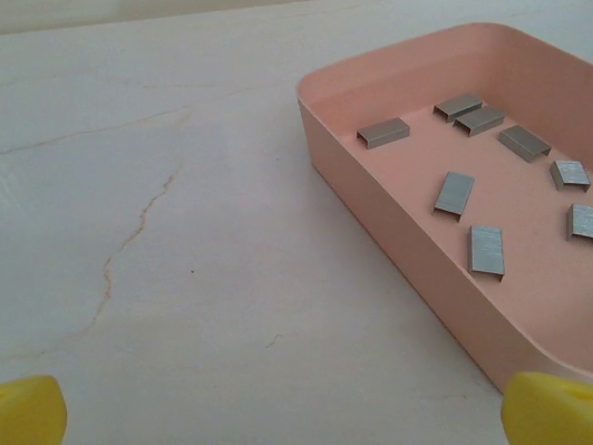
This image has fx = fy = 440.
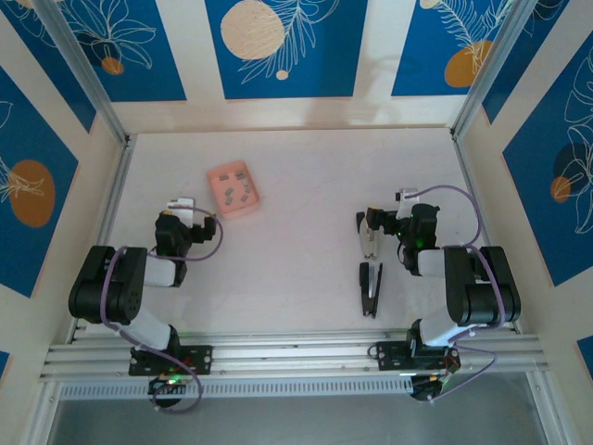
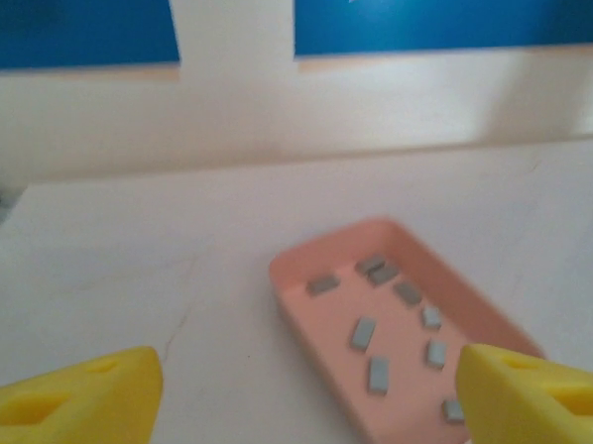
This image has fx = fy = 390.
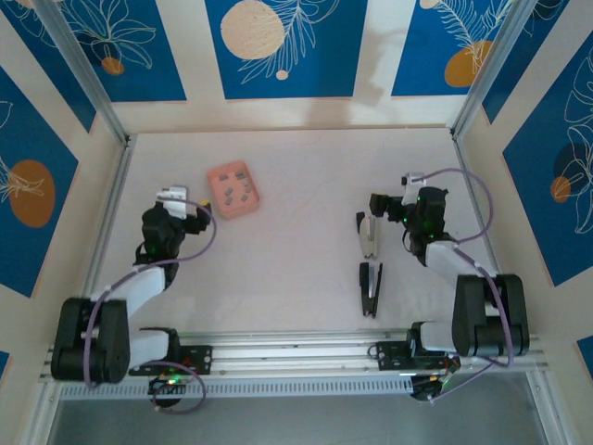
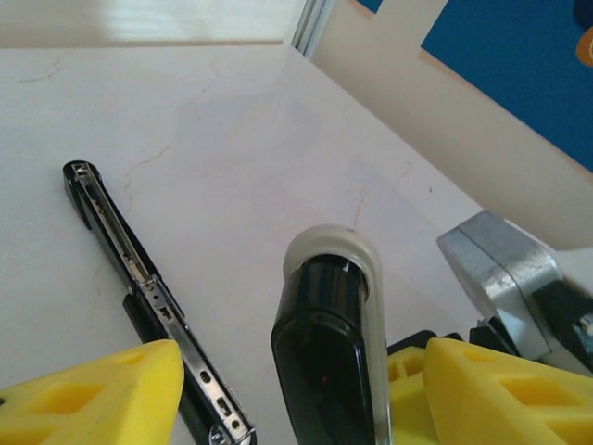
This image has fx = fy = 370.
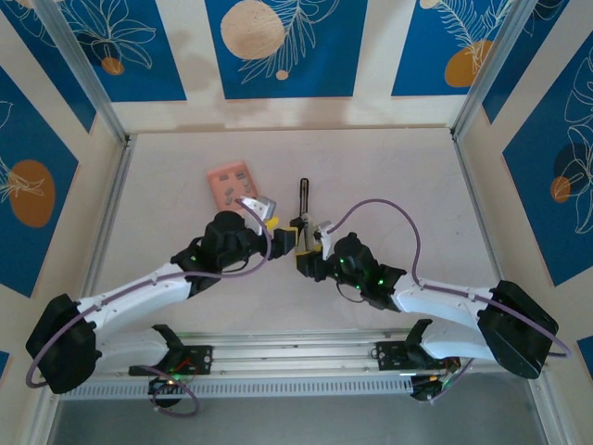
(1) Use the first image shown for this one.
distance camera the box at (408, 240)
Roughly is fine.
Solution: 17 cm
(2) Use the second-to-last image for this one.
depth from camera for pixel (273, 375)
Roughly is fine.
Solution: 30 cm
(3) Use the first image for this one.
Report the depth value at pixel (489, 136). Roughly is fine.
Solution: 25 cm
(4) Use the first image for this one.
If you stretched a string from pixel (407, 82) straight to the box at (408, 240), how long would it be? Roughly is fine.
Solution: 12 cm
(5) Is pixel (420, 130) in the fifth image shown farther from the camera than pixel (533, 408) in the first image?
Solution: Yes
